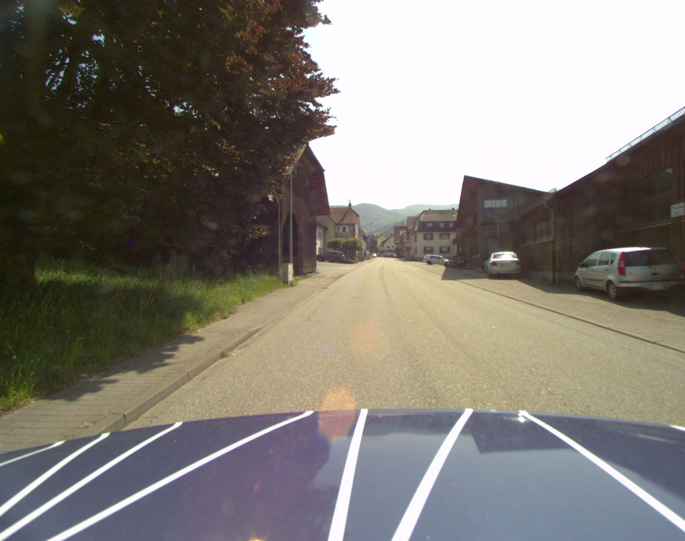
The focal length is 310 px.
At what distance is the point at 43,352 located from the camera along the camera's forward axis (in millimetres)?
3823

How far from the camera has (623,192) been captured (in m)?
12.3

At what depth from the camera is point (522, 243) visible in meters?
20.5

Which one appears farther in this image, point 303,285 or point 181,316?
point 303,285

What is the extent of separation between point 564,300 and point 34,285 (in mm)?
13212

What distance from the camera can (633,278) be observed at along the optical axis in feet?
26.2

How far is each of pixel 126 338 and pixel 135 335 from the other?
1.30 feet

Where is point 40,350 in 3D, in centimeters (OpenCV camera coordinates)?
(-361, 95, 407)

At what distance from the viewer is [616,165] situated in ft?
38.5

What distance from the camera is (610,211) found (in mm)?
12516

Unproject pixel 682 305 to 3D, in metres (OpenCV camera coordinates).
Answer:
(9.28, 0.97, 7.84)

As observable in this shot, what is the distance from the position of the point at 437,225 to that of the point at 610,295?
6127 centimetres

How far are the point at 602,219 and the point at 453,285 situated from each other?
7020mm

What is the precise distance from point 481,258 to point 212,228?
19257mm

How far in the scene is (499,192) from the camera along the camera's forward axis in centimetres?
2105

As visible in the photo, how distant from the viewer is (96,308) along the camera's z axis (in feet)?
19.8

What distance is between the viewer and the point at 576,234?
42.7 ft

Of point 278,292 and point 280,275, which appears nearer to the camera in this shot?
point 278,292

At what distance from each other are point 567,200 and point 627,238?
2711 mm

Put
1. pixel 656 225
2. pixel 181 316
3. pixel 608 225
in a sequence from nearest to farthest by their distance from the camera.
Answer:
1. pixel 181 316
2. pixel 656 225
3. pixel 608 225

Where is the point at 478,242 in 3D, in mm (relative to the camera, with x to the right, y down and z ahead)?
(10797, -2248, 23579)

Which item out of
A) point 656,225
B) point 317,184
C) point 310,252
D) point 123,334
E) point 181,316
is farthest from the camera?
point 317,184

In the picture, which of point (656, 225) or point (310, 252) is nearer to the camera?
point (656, 225)
